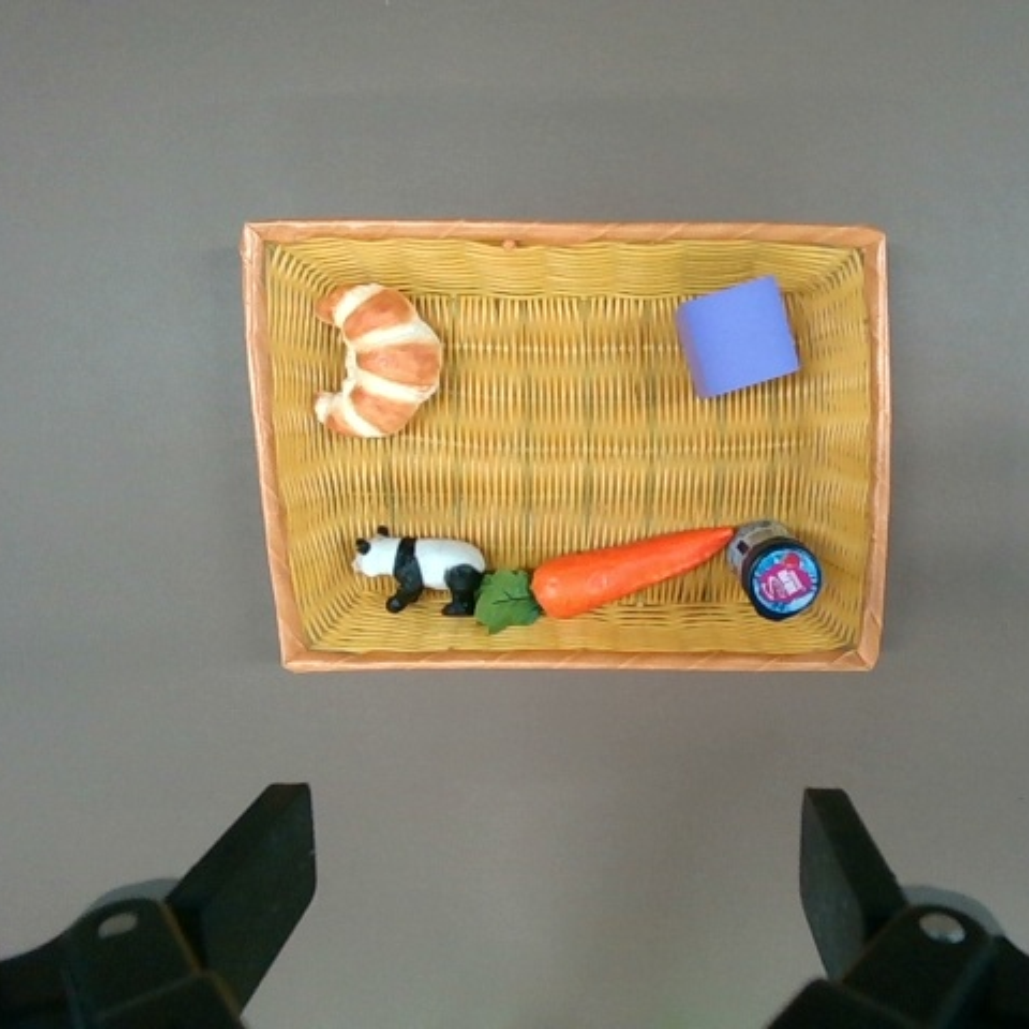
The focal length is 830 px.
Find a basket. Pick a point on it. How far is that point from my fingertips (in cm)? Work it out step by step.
Where the fingertips would meet: at (557, 837), depth ≈ 16.4 cm
Basket: at (567, 438), depth ≈ 58.2 cm
Forward = object depth - fingertip depth = 58.2 - 16.4 = 41.8 cm
Right of the fingertips ≈ -1.9 cm
Down from the fingertips ≈ -12.2 cm
Total distance = √(forward² + right² + down²) = √(41.8² + (-1.9)² + (-12.2)²) = 43.6 cm
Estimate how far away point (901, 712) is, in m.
0.624
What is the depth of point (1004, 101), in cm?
55.7
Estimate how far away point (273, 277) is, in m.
0.517
